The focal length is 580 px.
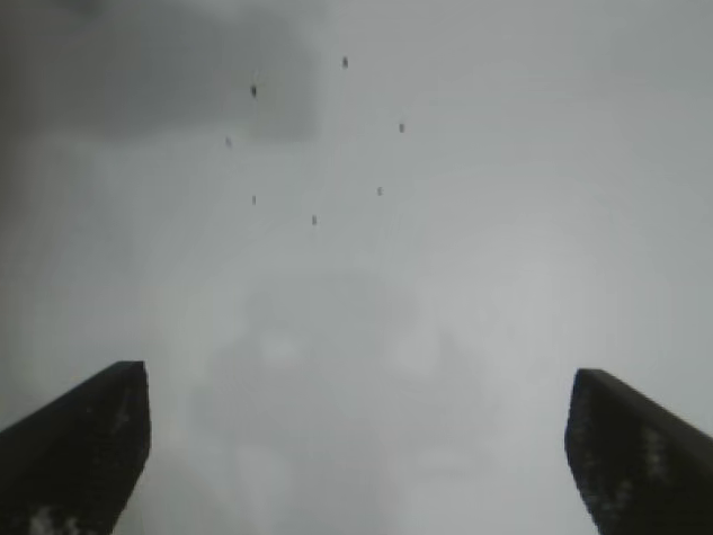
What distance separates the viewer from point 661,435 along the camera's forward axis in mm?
92

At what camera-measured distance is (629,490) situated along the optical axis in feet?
0.328

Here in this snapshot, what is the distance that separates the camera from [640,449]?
0.096m

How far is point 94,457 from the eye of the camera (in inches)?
3.90

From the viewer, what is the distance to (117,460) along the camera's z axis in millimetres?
108

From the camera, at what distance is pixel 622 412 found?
0.101m

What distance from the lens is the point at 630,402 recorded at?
0.335 feet

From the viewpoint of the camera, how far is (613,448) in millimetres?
105

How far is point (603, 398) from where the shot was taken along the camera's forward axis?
10.7 centimetres
